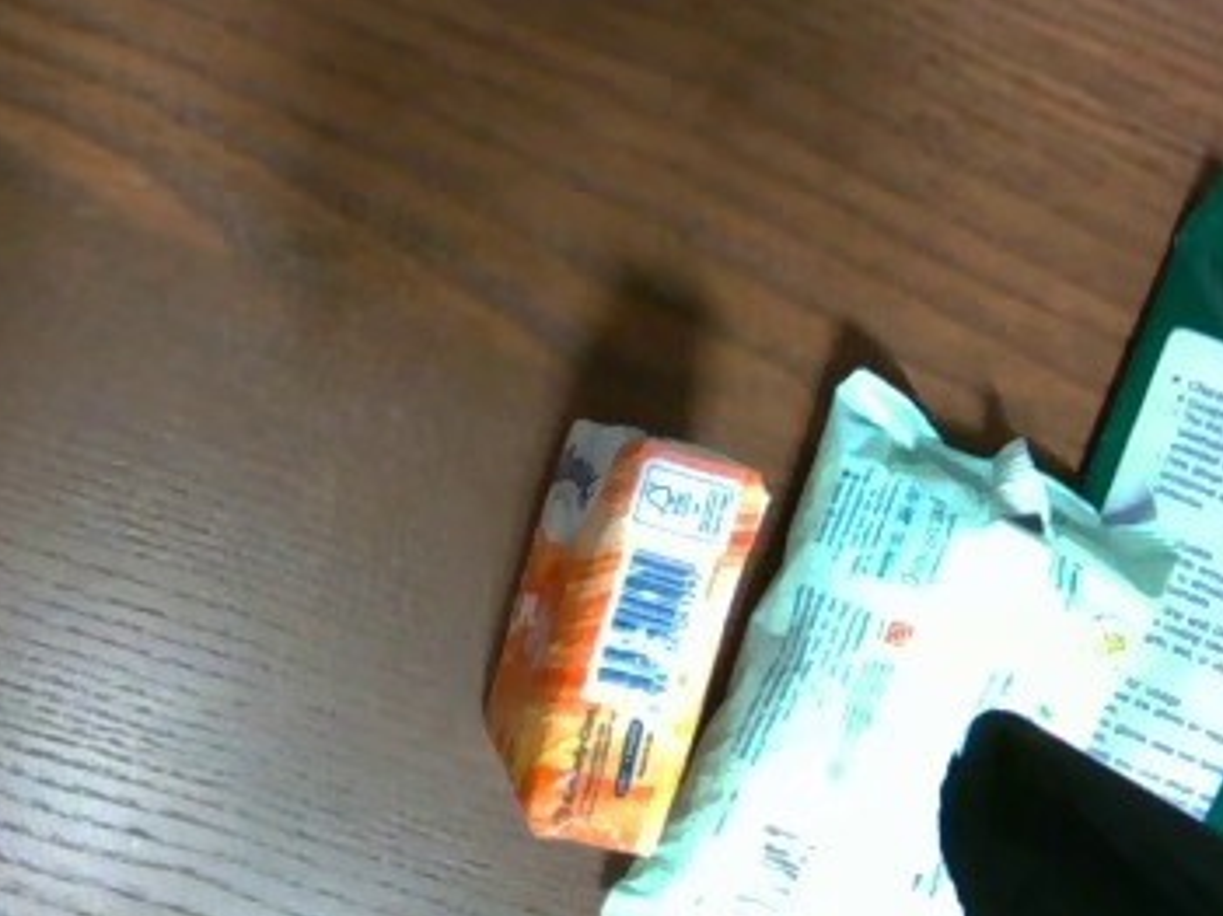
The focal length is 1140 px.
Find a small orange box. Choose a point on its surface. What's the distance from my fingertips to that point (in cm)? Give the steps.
Where the fingertips would meet: pixel (445, 775), depth ~ 9.5 cm
Small orange box: pixel (651, 512), depth ~ 20.3 cm
Forward = object depth - fingertip depth = 20.3 - 9.5 = 10.8 cm
Right of the fingertips ~ 3.6 cm
Down from the fingertips ~ -0.9 cm
Total distance = sqrt(forward**2 + right**2 + down**2) = sqrt(10.8**2 + 3.6**2 + (-0.9)**2) = 11.4 cm
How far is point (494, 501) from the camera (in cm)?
25.4
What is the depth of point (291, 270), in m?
0.248
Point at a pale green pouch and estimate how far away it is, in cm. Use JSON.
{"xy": [955, 606], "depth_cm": 23.4}
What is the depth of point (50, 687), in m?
0.245
